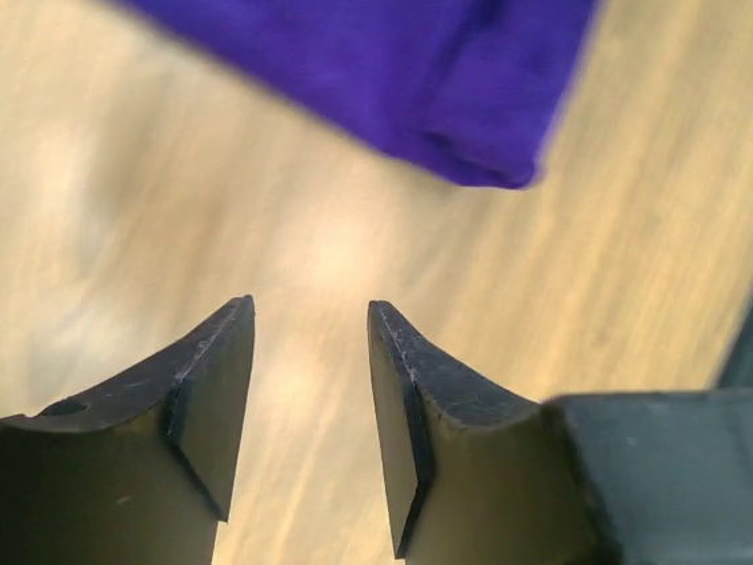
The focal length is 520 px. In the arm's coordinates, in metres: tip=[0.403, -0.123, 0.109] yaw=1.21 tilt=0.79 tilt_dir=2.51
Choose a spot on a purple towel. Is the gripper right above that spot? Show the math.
Purple towel: at (428, 37)
Where the gripper would land: (263, 262)
Error right in the image: about 0.076 m
Error up in the image: about 0.101 m
Image right, in the arm's axes = (cos(yaw), sin(yaw)) = (cos(1.21), sin(1.21)) = (0.353, 0.936)
Image up, in the arm's axes = (-sin(yaw), cos(yaw)) = (-0.936, 0.353)
Move = error right * image right + error up * image up = 0.076 * (0.353, 0.936) + 0.101 * (-0.936, 0.353) = (-0.068, 0.107) m
Target = tip + move = (0.403, -0.123) + (-0.068, 0.107) = (0.335, -0.016) m
Length of the move = sqrt((-0.068)^2 + 0.107^2) = 0.127 m
Lined up (within 0.02 m)? 0.127 >= 0.02, so no
